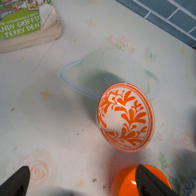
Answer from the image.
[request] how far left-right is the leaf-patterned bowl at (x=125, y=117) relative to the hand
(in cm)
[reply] 9.4 centimetres to the right
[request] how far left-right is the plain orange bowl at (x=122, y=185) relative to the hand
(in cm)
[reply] 6.3 centimetres to the right
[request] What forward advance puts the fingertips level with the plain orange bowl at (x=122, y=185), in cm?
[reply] 3.6 centimetres
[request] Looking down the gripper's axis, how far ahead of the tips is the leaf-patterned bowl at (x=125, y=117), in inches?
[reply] 5.4 inches
